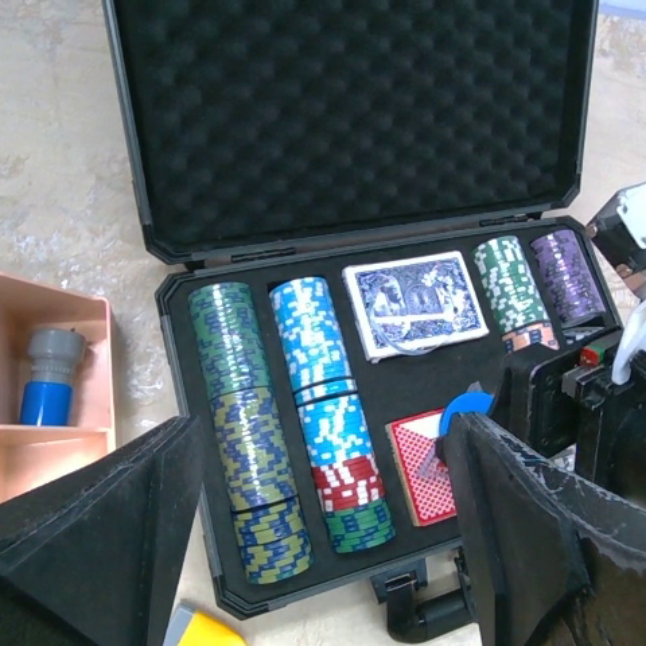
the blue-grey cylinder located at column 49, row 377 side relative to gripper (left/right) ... left
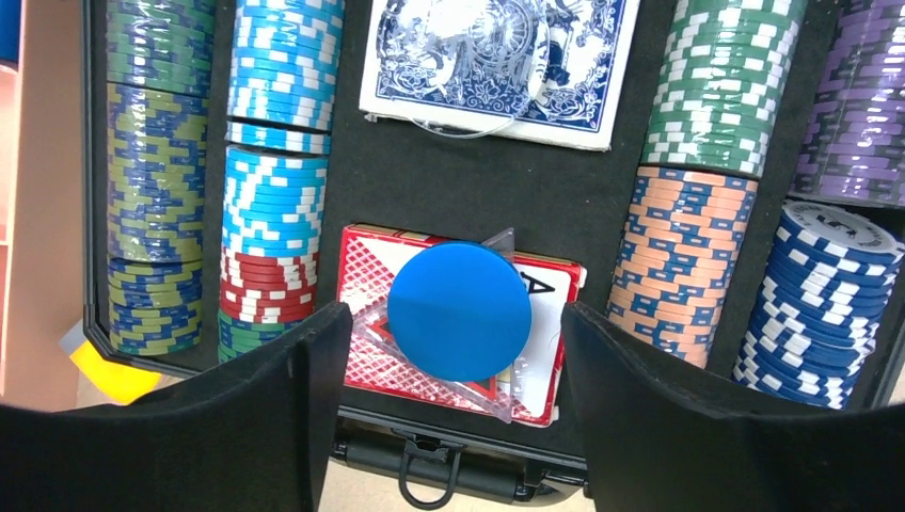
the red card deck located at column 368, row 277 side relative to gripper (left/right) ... left
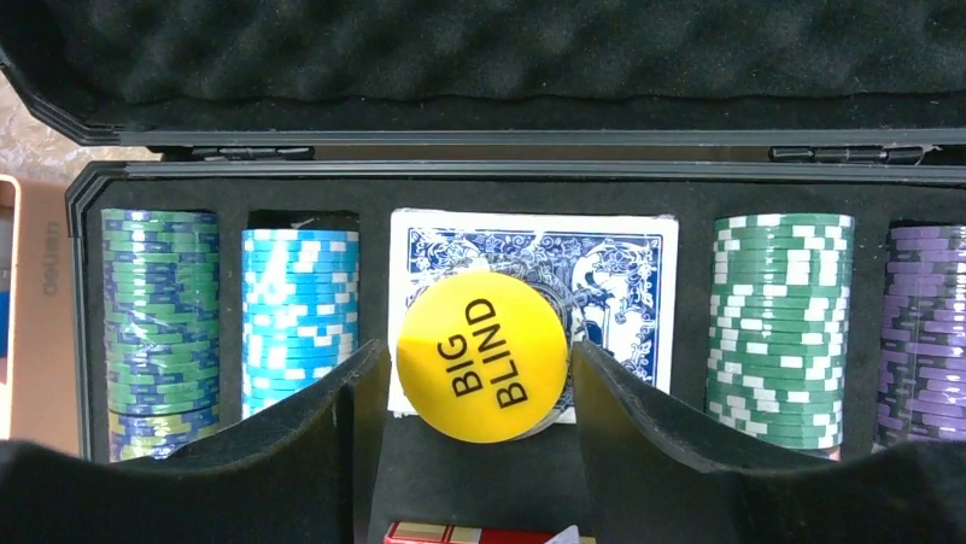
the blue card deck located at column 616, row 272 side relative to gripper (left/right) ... right
